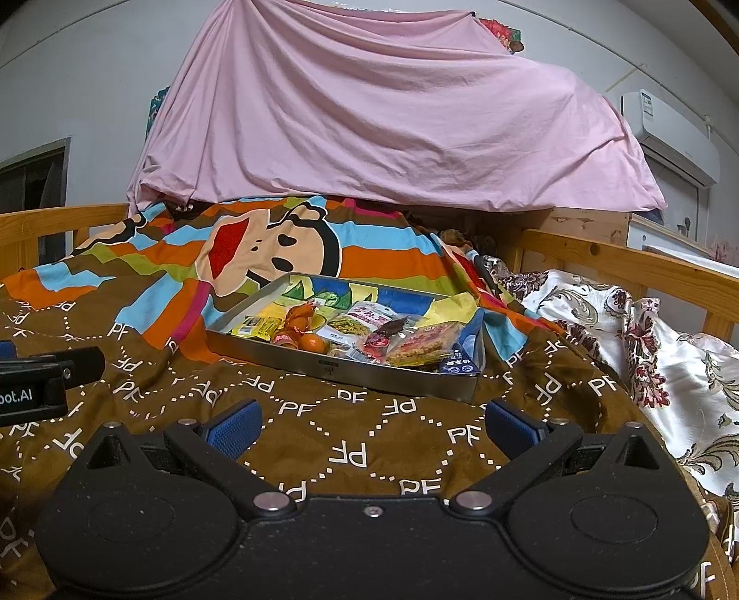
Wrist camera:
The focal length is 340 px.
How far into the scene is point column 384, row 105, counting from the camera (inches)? 30.9
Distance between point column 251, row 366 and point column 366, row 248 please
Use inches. 15.8
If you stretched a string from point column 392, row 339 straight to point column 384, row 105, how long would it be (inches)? 27.2
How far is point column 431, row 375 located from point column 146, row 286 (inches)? 17.1
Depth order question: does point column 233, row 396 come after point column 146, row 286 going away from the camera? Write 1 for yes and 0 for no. 0
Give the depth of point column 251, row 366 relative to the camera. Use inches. 15.3
